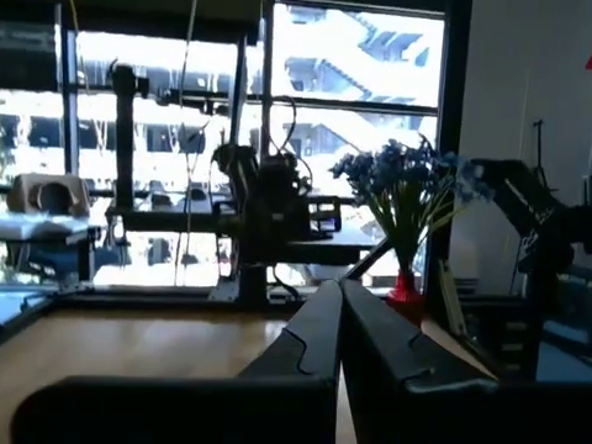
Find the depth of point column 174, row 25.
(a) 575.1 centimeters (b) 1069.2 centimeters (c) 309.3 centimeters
c
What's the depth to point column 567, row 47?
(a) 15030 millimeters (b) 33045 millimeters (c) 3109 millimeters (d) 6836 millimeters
c
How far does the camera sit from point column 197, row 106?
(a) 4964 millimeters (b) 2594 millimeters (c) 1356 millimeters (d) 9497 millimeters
c
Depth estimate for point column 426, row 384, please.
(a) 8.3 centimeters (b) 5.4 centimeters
b
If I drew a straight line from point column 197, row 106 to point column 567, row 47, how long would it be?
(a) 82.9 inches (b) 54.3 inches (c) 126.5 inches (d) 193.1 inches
c
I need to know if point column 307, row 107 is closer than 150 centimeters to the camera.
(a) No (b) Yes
a
